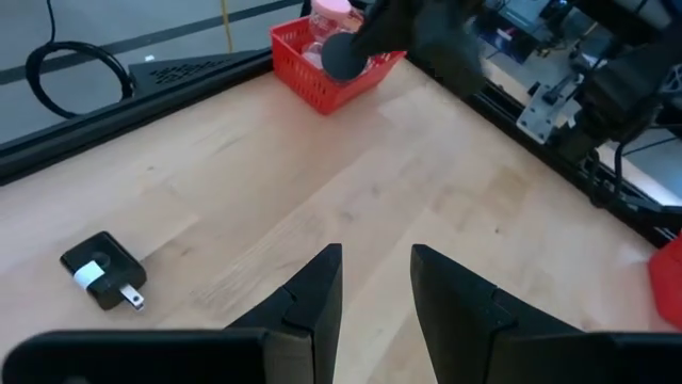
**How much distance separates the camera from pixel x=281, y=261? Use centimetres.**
29 centimetres.

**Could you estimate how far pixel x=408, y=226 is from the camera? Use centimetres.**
36 centimetres.

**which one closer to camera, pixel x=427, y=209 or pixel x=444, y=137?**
Pixel x=427, y=209.

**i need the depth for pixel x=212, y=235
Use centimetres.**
29 centimetres.

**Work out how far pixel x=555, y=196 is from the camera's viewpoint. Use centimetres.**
47 centimetres.

